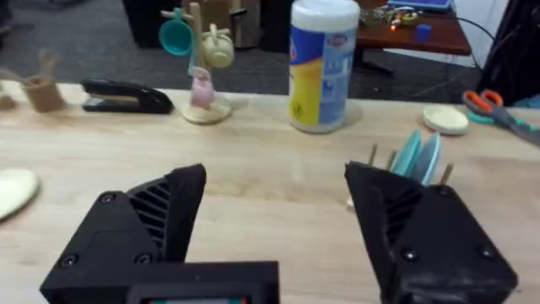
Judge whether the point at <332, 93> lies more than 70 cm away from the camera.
no
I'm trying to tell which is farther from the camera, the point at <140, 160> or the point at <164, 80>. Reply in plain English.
My answer is the point at <164, 80>.
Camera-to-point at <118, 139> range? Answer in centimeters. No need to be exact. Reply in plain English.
57 cm or so.
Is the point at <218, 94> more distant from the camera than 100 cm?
no
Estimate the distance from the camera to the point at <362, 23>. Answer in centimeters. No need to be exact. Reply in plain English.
Looks like 141 cm.
